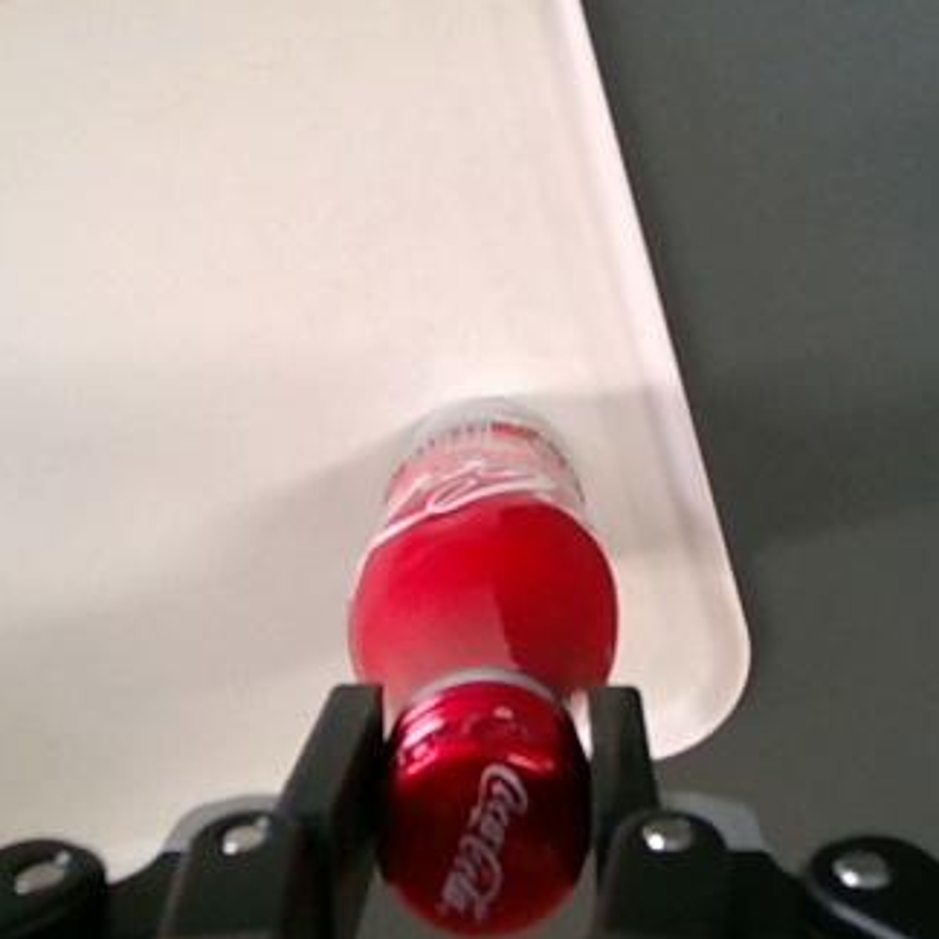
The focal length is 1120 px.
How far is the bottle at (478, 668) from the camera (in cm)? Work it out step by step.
Real span: about 4.2 cm
Edges: (355, 668), (610, 668)
Apparent span = 610 - 355 = 255 px
Distance from the camera = focal length * real span / apparent span = 1120 * 4.2 / 255 = 18.4 cm
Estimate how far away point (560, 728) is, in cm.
13.9
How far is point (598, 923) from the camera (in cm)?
9.4
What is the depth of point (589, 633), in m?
0.18
